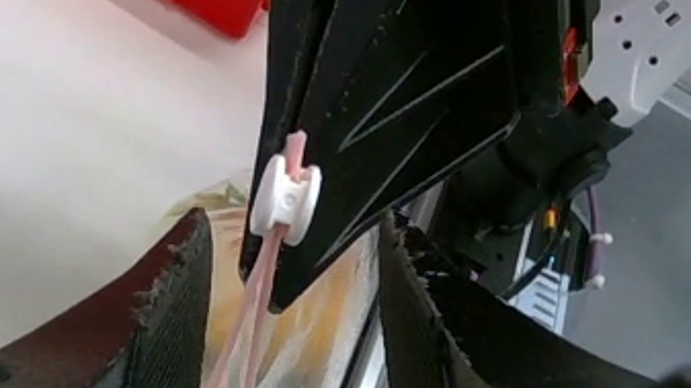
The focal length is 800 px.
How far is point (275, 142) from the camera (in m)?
0.175
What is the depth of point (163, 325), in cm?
9.5
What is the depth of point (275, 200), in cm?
16.7
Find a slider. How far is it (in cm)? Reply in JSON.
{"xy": [286, 191], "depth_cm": 16.8}
